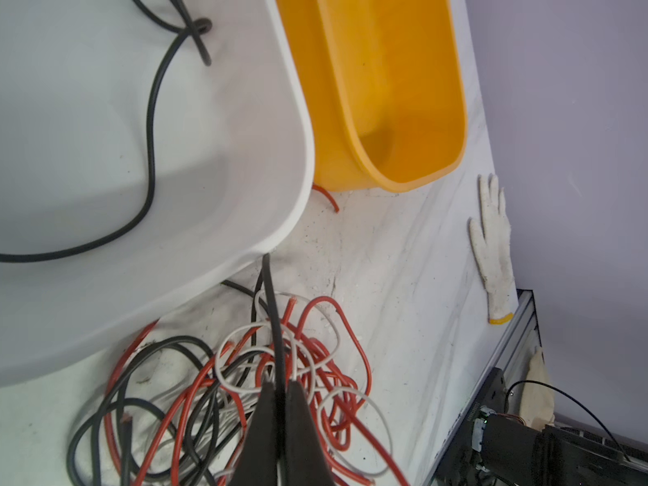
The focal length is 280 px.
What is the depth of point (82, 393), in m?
0.13
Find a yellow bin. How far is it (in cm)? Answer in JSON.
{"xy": [376, 60], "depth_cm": 27.1}
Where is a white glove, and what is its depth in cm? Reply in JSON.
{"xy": [488, 234], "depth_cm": 41.4}
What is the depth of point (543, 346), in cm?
56.2
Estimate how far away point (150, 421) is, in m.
0.15
